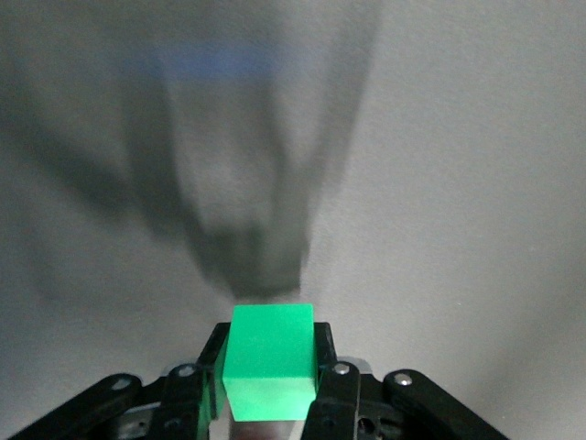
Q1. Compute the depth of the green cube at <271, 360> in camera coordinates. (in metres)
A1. 0.130 metres, roughly.

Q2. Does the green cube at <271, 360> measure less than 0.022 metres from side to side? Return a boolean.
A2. false

